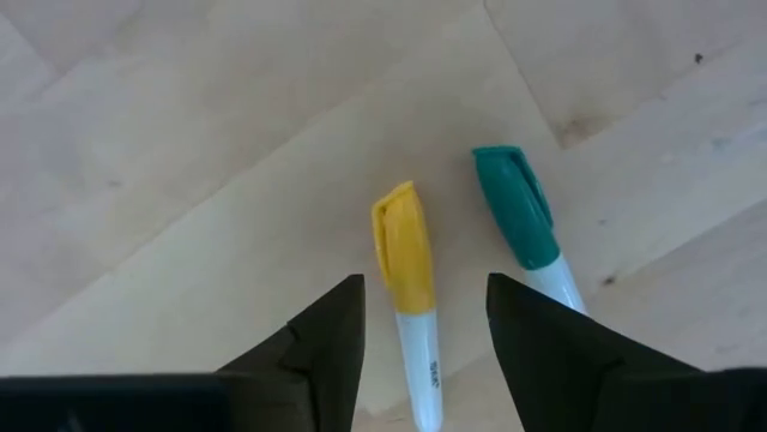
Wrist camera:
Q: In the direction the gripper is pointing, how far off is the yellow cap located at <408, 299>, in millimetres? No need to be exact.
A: about 7mm
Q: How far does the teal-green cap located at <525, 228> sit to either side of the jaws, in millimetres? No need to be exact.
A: 30mm right
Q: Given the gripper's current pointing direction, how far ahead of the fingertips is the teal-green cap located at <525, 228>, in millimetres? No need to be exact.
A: about 8mm
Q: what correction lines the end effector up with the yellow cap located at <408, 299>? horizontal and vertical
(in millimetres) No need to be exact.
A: 4mm left / 8mm down
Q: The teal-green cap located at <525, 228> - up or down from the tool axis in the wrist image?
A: up
